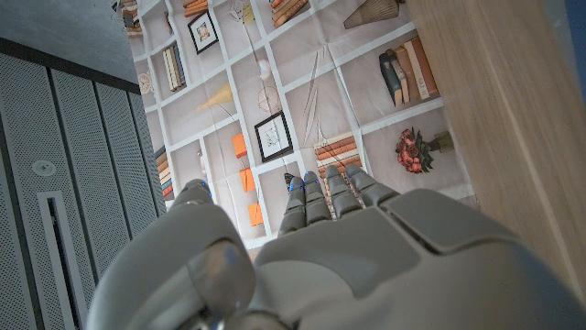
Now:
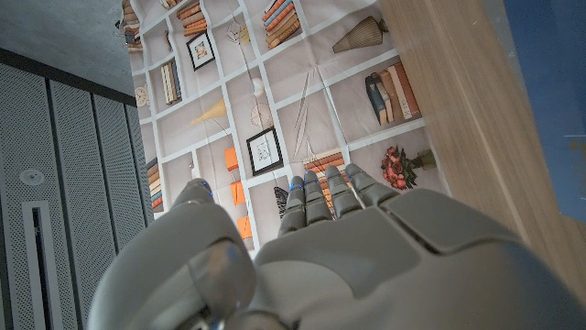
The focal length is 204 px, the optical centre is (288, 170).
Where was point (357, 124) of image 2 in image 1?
[370, 105]
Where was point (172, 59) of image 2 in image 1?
[174, 42]
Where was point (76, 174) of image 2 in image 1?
[86, 164]
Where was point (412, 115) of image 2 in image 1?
[429, 95]
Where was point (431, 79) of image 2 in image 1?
[454, 54]
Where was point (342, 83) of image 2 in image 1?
[355, 62]
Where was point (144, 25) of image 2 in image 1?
[142, 6]
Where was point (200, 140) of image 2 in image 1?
[207, 127]
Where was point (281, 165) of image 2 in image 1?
[291, 151]
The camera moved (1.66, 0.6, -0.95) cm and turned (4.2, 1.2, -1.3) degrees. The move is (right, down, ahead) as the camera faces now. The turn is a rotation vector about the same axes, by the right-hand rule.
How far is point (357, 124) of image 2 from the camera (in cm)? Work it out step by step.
Same point in image 1: (370, 105)
Lens distortion: small
Corrected for the turn = (370, 105) rotated by (-4.2, -1.2, 1.3) degrees = (365, 123)
Disparity in x = 365 − 357 = 8 px, too small to triangulate
Depth ≈ 51.2 cm
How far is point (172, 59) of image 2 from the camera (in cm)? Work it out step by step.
Same point in image 1: (174, 42)
Lens distortion: small, but non-square pixels can throw off triangulation
Depth ≈ 75.9 cm
